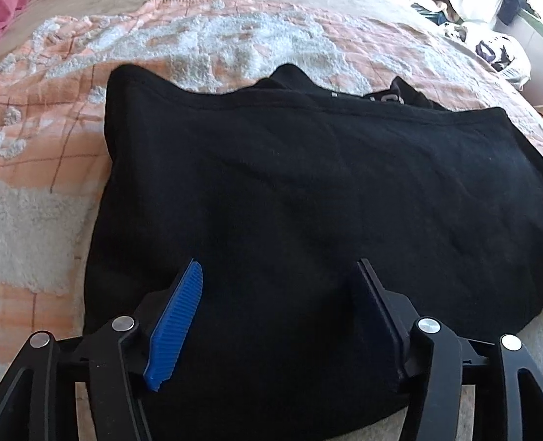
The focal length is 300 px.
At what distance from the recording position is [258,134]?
0.179m

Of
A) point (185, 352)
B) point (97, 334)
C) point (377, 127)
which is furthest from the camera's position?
point (377, 127)

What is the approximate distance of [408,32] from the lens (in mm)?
494

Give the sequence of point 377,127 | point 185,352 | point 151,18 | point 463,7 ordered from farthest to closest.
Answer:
point 463,7 → point 151,18 → point 377,127 → point 185,352

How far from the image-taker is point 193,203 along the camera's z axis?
0.139 meters

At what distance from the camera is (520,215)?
18.2cm

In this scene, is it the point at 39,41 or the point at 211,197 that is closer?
the point at 211,197

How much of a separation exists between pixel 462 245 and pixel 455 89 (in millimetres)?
309

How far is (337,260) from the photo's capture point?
0.136m

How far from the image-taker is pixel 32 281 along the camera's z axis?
0.126 metres

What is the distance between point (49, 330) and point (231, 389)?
9.8 cm

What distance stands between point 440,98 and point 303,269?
1.063 feet

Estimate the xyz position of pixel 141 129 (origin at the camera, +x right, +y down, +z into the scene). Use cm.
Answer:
(-6.9, -4.7, 14.5)

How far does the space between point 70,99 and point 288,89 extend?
18.9cm

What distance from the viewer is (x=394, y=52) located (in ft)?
1.265

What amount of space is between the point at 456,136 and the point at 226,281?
9.70 inches

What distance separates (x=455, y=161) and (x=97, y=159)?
0.269 meters

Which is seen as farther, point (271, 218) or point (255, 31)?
point (255, 31)

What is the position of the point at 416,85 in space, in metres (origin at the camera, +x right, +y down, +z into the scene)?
(0.186, -0.168, 0.324)

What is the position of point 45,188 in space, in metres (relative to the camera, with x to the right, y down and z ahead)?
(-0.146, -0.017, 0.155)

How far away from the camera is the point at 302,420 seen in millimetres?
101

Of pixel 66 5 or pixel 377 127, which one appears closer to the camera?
pixel 377 127

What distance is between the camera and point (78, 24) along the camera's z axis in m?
0.273
